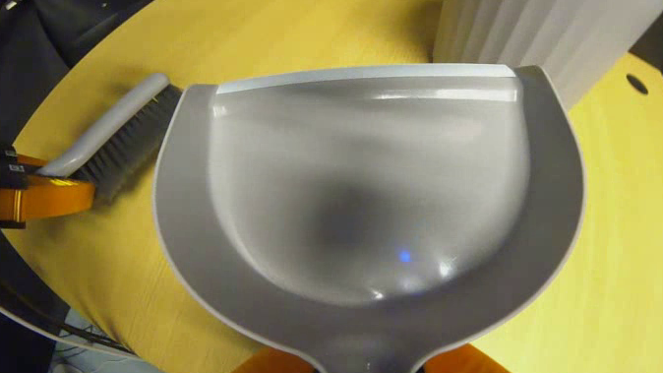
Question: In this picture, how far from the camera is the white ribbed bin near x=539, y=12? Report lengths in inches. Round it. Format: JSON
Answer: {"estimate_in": 6}

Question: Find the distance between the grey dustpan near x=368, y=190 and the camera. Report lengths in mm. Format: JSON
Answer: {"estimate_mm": 152}

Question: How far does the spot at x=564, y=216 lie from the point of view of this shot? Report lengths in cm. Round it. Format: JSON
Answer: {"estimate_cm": 11}

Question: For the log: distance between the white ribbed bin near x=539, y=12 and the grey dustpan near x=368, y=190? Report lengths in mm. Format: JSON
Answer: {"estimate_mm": 205}

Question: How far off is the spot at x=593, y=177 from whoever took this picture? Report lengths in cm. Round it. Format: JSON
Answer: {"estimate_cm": 26}

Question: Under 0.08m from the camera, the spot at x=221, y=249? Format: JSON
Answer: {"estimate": false}

